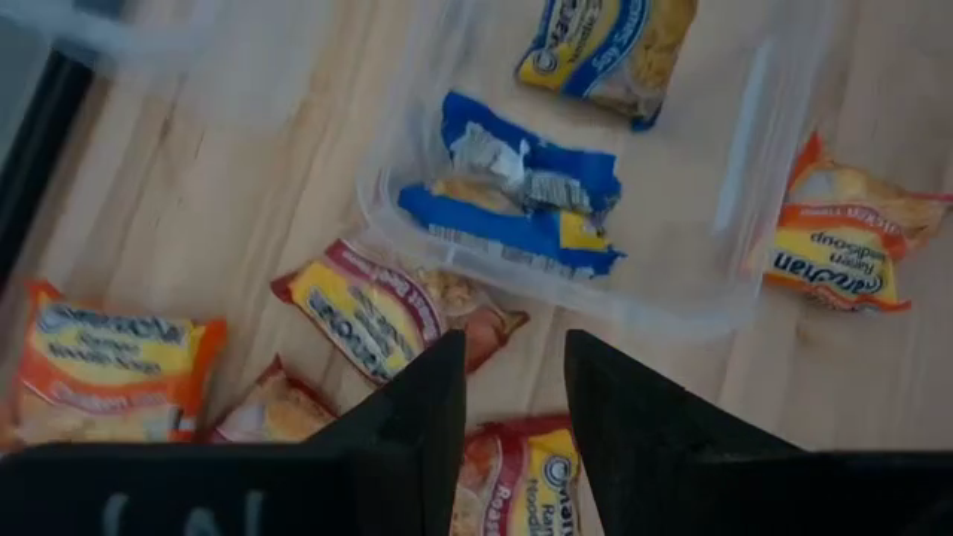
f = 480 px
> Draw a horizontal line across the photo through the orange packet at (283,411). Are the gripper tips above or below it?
above
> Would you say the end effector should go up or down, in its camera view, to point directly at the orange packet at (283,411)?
down
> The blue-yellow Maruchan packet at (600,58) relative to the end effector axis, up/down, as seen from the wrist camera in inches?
3.2 inches up
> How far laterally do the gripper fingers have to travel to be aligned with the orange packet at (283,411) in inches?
5.5 inches left
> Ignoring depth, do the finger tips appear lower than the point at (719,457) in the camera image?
no
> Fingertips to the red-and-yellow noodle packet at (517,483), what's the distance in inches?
approximately 9.0 inches
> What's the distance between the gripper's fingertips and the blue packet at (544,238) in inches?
approximately 5.1 inches
